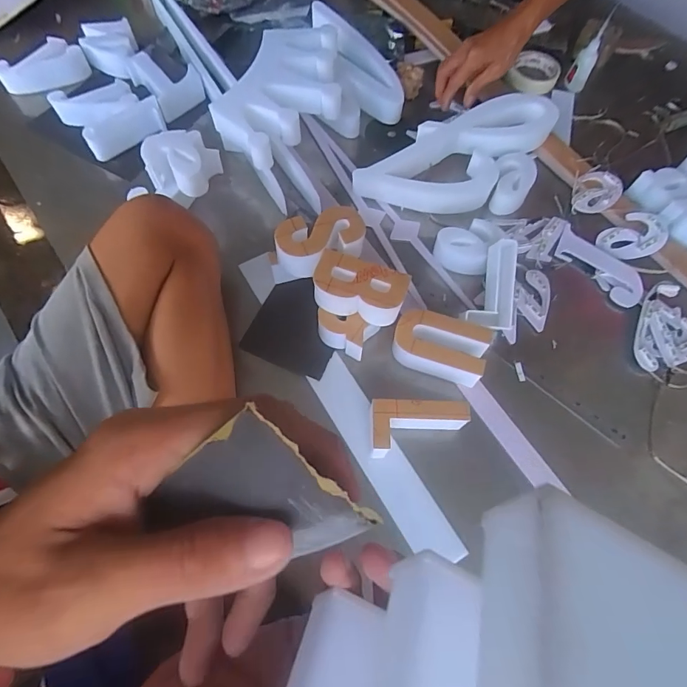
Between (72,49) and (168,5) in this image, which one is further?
(168,5)

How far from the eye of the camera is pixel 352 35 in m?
0.776

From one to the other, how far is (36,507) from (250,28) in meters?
1.015

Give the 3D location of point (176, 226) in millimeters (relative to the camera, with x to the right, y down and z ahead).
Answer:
(-190, -133, 487)

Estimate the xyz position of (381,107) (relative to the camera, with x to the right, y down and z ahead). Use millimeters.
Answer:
(64, -395, 717)

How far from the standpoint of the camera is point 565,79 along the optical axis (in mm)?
793

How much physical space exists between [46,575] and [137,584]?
25 mm

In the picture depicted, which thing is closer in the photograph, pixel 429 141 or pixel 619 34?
pixel 429 141

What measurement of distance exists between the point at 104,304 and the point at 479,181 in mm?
526

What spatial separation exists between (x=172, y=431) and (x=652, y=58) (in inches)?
45.42

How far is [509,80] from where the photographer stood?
0.795 meters

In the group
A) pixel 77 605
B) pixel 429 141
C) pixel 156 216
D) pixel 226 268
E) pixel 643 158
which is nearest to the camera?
pixel 77 605

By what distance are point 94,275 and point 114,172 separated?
12.94 inches

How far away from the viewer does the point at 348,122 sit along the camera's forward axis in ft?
2.225

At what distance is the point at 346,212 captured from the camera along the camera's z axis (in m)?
0.536

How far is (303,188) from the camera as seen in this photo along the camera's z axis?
0.665 metres

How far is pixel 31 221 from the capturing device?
162.1 centimetres

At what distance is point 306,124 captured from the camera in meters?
0.728

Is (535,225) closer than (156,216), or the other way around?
(156,216)

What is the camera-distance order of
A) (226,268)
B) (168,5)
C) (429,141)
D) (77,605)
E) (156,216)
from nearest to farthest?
(77,605) → (156,216) → (226,268) → (429,141) → (168,5)

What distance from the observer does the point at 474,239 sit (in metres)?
0.579

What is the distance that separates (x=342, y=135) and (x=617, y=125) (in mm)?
483

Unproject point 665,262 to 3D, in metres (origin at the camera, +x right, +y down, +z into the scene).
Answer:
(0.462, -0.116, 0.610)
